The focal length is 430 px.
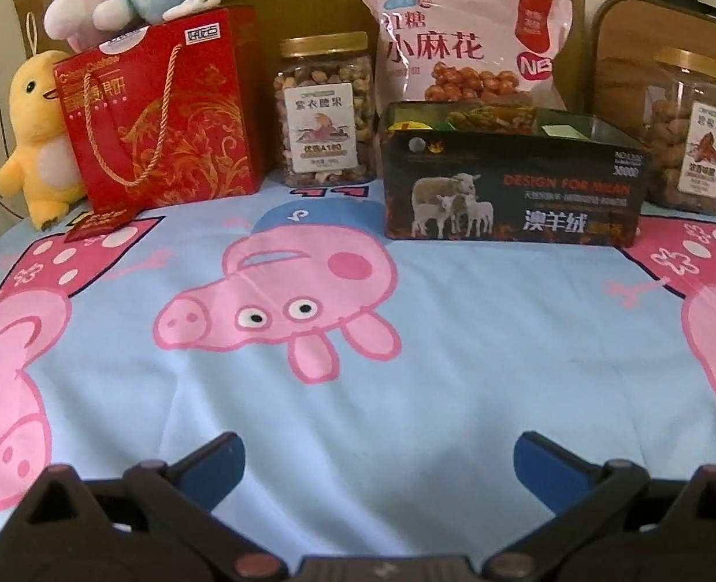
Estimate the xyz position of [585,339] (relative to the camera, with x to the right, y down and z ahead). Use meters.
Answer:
(0.129, 0.025, 0.219)

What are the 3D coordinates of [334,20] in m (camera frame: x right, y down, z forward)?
(-0.031, -0.315, 0.428)

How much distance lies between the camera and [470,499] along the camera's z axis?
154mm

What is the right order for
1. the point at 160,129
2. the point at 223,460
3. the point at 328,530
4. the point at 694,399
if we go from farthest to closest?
the point at 160,129
the point at 694,399
the point at 328,530
the point at 223,460

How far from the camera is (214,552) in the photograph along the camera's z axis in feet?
0.195

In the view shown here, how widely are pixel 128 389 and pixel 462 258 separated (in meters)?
0.230

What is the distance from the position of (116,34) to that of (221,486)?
0.457 metres

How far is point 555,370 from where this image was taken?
0.203 m

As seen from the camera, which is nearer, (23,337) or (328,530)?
(328,530)

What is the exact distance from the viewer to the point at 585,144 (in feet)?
0.844

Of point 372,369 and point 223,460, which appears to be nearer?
point 223,460

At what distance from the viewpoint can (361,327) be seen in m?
0.241

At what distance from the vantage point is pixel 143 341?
0.809 ft

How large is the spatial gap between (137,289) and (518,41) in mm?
429

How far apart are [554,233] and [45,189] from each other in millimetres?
556

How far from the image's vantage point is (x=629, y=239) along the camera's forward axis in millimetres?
294

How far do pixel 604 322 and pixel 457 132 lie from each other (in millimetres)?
154

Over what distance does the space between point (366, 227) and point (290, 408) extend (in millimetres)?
179

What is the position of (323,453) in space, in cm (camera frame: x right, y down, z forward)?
(-1.6, 7.0, 17.7)

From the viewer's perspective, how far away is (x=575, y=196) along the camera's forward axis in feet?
0.918

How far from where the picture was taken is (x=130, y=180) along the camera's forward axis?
0.414 metres

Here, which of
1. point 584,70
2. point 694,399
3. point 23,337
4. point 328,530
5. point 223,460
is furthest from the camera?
point 584,70

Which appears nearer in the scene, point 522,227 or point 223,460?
point 223,460
